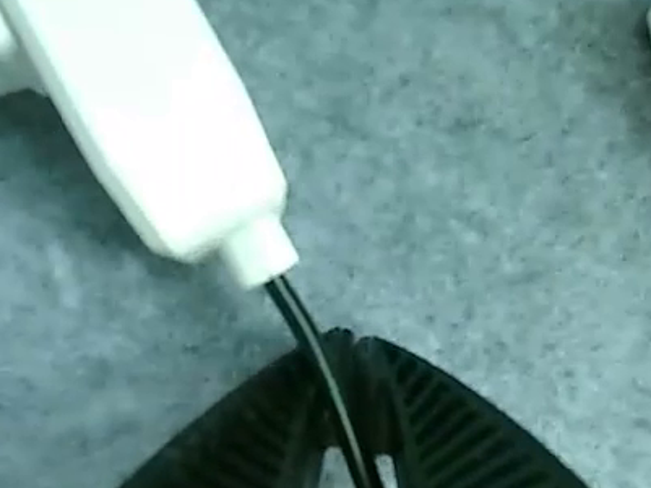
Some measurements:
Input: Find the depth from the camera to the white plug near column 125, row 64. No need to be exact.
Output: Approximately 4 in
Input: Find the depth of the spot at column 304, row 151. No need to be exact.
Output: Approximately 5 in
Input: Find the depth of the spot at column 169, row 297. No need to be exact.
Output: Approximately 5 in
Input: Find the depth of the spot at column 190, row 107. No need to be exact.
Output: Approximately 4 in
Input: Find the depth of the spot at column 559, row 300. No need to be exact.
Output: Approximately 6 in
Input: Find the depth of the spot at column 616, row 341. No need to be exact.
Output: Approximately 6 in
